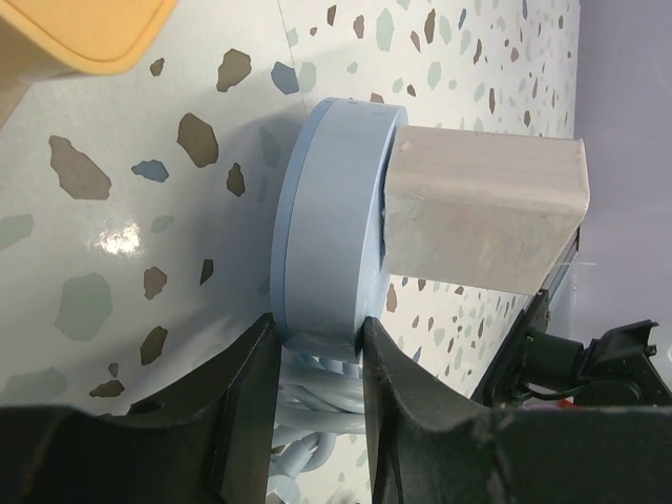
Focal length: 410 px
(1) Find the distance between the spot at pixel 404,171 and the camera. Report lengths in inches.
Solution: 4.7 in
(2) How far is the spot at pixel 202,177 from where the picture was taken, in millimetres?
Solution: 148 mm
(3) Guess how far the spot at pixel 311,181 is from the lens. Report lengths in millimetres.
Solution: 118 mm
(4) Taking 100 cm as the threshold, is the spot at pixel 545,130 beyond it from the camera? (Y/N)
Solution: N
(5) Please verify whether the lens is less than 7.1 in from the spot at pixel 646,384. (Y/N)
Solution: N
